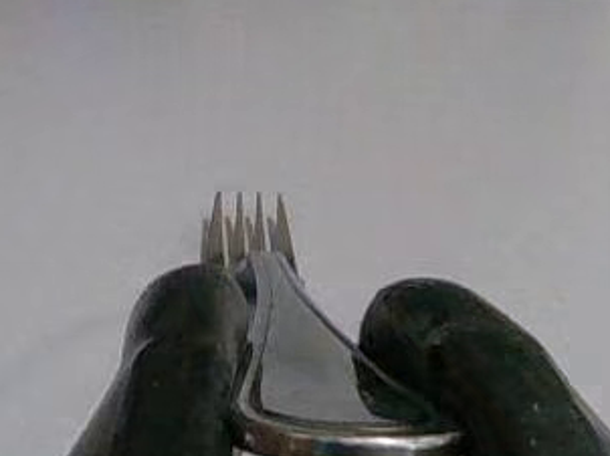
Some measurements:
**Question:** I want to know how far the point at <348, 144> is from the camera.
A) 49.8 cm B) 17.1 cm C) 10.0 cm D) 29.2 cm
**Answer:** D) 29.2 cm

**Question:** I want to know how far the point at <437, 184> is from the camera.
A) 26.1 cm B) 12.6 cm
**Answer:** A) 26.1 cm

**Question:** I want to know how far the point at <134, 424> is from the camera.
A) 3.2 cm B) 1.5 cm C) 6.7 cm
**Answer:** C) 6.7 cm

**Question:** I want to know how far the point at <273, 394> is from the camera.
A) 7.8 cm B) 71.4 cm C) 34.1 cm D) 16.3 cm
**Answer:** A) 7.8 cm

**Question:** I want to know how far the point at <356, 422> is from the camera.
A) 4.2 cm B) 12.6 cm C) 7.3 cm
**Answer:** C) 7.3 cm

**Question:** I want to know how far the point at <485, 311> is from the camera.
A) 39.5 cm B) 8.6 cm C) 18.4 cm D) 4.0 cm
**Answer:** B) 8.6 cm

